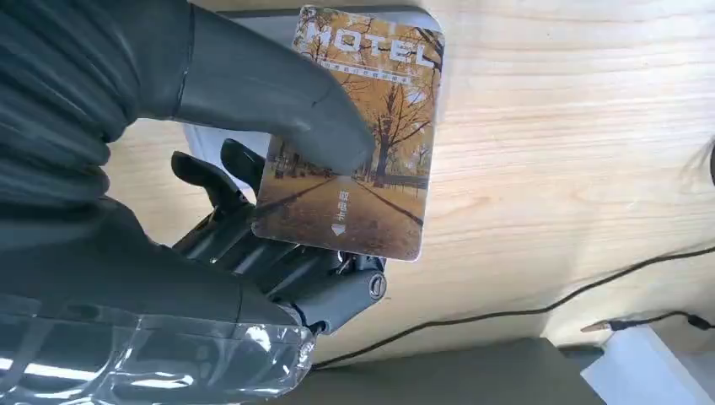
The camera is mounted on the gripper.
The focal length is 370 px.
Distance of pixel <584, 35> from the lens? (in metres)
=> 0.199 metres
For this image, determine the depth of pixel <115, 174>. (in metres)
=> 0.229 metres
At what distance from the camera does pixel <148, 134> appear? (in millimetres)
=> 214 millimetres
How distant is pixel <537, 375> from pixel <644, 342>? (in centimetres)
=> 16.9 centimetres
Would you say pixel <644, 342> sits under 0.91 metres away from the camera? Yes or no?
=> Yes
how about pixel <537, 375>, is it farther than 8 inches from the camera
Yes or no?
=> Yes
